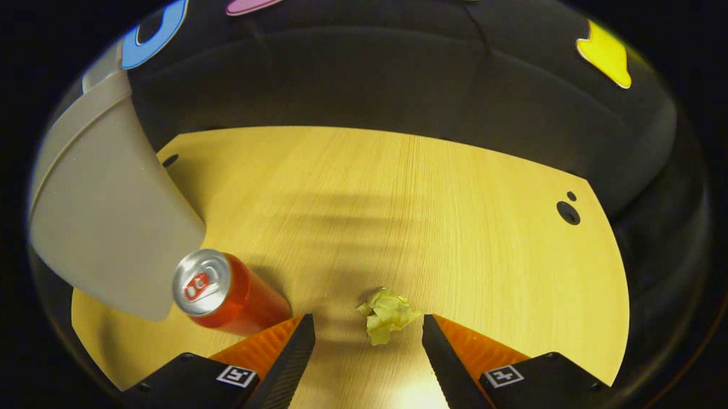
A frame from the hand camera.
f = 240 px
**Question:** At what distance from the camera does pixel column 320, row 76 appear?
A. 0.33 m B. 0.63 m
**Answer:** A.

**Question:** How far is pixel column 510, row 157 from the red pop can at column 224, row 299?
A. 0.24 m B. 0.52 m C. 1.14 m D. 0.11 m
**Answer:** B.

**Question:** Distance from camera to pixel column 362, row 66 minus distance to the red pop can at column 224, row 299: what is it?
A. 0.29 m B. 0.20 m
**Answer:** B.

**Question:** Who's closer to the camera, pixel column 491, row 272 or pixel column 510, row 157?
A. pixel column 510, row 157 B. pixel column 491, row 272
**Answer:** B.

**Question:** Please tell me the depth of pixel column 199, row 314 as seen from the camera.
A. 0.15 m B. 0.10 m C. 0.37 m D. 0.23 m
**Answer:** B.

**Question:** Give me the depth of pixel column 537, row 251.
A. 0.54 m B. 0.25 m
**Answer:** B.

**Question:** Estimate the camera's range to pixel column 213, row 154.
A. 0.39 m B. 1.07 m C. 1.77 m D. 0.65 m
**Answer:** A.

